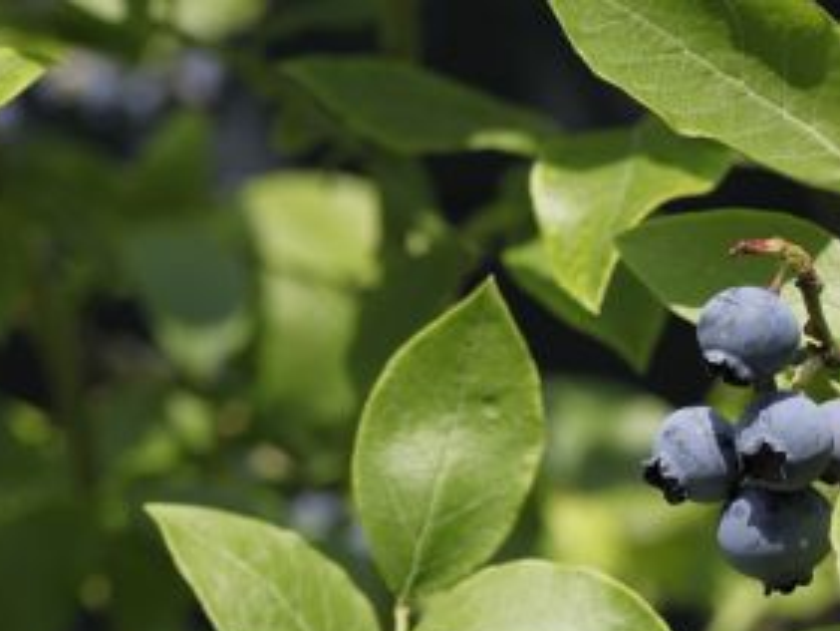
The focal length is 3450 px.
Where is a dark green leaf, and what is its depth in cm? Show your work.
Position in the image: (449, 447)
Edge pixels: (405, 596), (491, 282)
Size in pixels = √((491 - 405)² + (596 - 282)²) = 326 px
Real size ≈ 4.2 cm
Distance = focal length · real size / size in pixels = 3450 · 4.2 / 326 = 44.4 cm
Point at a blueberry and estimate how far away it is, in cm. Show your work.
Position in the image: (775, 536)
Edge pixels: (718, 536), (826, 533)
Size in pixels = √((826 - 718)² + (536 - 533)²) = 108 px
Real size ≈ 1.3 cm
Distance = focal length · real size / size in pixels = 3450 · 1.3 / 108 = 41.5 cm
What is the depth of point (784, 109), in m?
0.43
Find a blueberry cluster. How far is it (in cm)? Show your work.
Position in the image: (763, 444)
Edge pixels: (739, 288), (784, 590)
Size in pixels = √((784 - 739)² + (590 - 288)²) = 305 px
Real size ≈ 3.5 cm
Distance = focal length · real size / size in pixels = 3450 · 3.5 / 305 = 39.6 cm
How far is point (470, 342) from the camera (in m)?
0.44
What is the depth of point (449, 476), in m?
0.44
